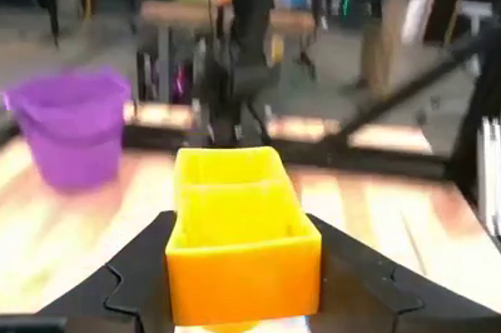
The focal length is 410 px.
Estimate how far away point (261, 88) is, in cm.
57.2
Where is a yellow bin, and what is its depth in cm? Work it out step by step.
Position in the image: (256, 258)
Opposite edges: (169, 240), (320, 240)
Size in the image = 320 − 169 = 151 px
True size ≈ 3.2 cm
Depth = focal length × true size / size in the image = 410 × 3.2 / 151 = 8.7 cm
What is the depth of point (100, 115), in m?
0.526
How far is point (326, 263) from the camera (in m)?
0.082
